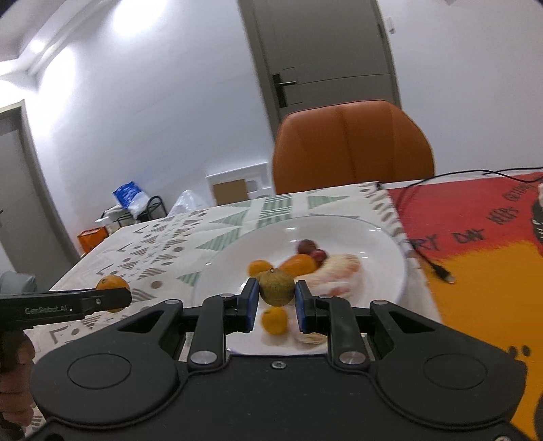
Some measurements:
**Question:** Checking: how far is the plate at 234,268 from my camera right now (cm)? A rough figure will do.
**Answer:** 28 centimetres

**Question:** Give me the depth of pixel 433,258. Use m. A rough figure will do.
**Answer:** 0.25 metres

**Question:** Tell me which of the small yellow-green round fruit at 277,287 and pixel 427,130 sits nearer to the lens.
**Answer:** the small yellow-green round fruit at 277,287

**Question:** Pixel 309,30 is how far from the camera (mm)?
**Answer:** 1216 millimetres

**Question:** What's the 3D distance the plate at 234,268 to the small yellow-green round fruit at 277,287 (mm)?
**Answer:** 157 millimetres

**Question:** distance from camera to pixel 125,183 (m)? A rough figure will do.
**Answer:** 1.83 metres

